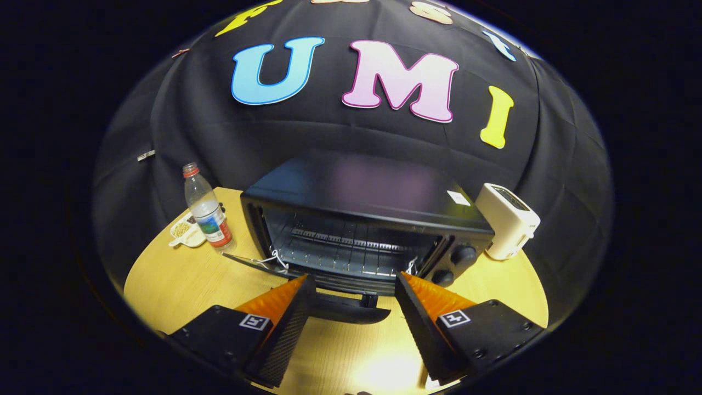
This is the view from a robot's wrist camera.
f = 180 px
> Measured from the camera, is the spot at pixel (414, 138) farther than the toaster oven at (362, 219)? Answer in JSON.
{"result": true}
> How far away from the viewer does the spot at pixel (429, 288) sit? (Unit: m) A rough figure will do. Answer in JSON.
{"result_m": 0.11}
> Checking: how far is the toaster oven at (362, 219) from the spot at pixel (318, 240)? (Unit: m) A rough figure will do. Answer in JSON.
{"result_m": 0.18}
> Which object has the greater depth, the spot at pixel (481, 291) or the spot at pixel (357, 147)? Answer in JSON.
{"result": "spot at pixel (357, 147)"}
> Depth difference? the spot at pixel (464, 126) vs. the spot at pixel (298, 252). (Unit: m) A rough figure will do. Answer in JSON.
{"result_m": 0.16}
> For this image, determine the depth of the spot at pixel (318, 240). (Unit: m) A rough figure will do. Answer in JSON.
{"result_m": 0.34}
